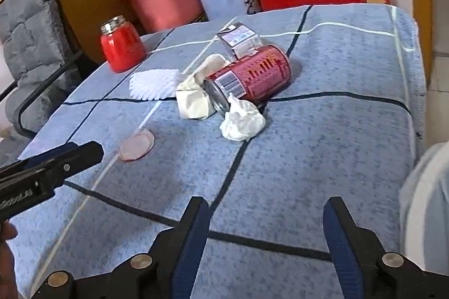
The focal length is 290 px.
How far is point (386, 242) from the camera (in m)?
0.17
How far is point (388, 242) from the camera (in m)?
0.17
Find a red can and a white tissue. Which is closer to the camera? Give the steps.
Red can: pixel (259, 75), depth ≈ 29.4 cm
White tissue: pixel (243, 122), depth ≈ 26.6 cm
Comparison: 26.6 < 29.4
Closer: white tissue
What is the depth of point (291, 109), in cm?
29.1
